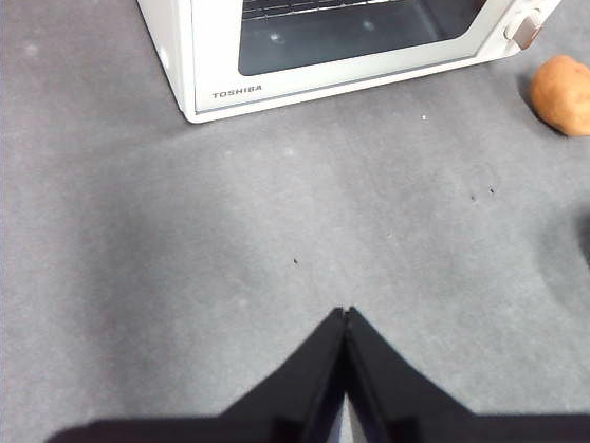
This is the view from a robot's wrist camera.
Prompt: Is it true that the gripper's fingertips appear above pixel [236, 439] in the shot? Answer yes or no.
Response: Yes.

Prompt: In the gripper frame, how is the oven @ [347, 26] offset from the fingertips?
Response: 0.1 inches to the right, 3.5 inches up, 16.5 inches forward.

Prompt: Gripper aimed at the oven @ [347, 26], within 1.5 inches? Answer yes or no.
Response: No.

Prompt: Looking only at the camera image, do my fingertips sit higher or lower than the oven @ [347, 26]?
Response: Lower.

